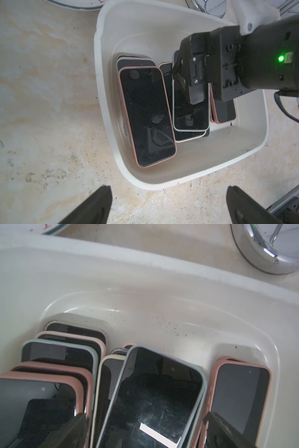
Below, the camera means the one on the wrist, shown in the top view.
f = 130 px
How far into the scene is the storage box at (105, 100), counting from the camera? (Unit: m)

0.166 m.

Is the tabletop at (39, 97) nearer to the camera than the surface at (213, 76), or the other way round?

The surface at (213, 76).

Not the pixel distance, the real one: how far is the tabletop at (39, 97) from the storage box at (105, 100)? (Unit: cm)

12.3 cm.

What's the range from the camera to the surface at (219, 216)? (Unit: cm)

27.9 cm.

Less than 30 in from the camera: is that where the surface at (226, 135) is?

Yes.

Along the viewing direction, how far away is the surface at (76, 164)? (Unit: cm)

21.5 cm.

